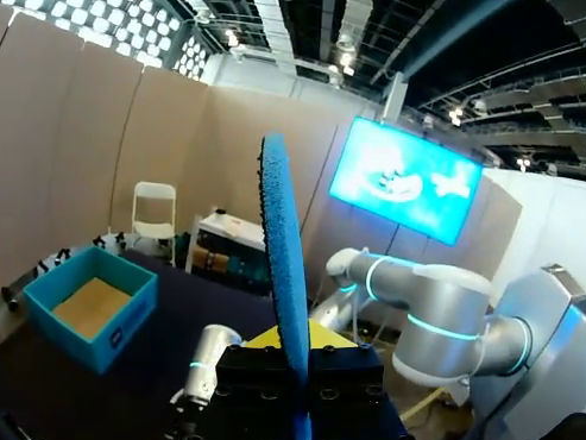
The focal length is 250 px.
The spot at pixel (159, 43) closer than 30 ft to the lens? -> yes
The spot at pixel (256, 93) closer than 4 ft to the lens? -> no
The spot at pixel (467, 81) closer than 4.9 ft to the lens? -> no
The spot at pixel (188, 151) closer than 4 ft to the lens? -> no
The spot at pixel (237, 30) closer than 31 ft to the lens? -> yes
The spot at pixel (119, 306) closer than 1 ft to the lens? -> no
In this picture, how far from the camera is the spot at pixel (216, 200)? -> about 8.1 ft
